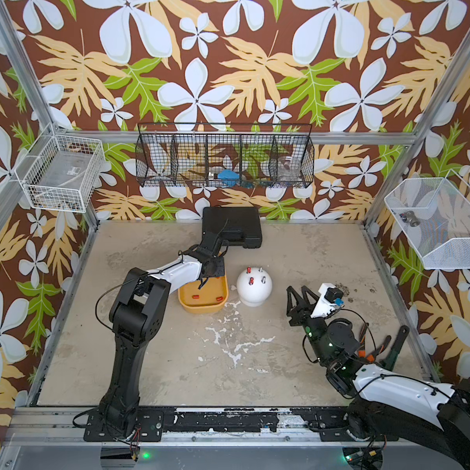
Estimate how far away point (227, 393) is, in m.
0.812
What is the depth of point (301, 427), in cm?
77.0
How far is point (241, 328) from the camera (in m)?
0.929
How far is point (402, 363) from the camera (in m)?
0.865
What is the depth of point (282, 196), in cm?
117.4
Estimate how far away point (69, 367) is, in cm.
85.9
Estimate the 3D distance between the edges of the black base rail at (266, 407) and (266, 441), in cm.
7.9
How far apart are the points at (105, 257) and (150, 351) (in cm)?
42.6
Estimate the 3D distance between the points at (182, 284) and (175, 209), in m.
0.596
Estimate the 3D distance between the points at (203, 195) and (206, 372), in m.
0.665
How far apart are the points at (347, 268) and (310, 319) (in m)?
0.462
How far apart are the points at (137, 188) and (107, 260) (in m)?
0.304
